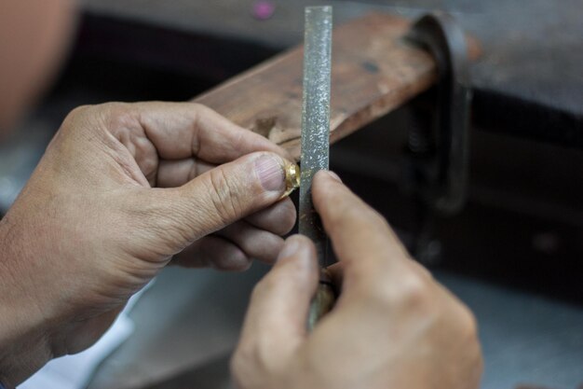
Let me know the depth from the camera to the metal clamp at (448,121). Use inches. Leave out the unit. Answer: 23.5
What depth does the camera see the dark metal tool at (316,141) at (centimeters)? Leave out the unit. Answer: 50.8
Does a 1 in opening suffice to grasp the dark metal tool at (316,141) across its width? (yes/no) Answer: Yes.
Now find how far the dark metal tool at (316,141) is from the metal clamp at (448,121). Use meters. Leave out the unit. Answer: 0.123
